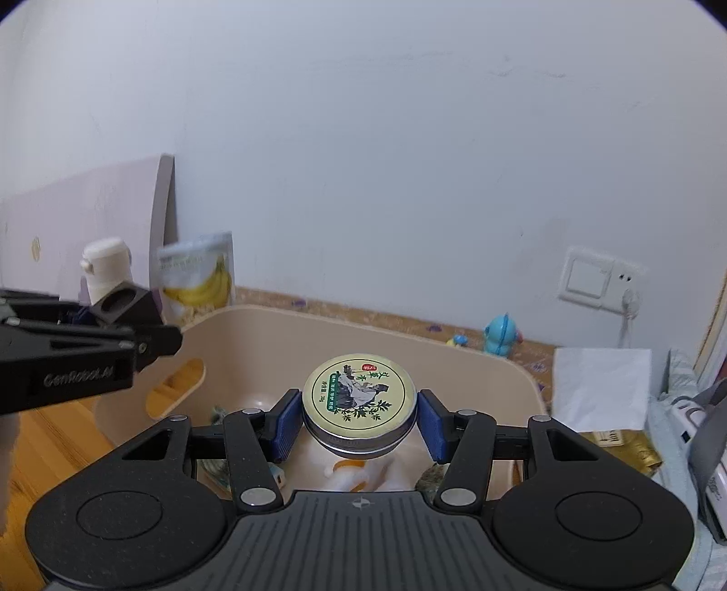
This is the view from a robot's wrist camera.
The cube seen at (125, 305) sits 16 cm from the camera.
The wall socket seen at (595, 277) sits 46 cm from the camera.
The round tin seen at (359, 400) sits 13 cm from the camera.
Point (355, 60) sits 43 cm from the camera.
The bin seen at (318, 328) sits 31 cm from the camera.
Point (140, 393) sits 22 cm from the camera.
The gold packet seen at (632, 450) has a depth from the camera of 22 cm.
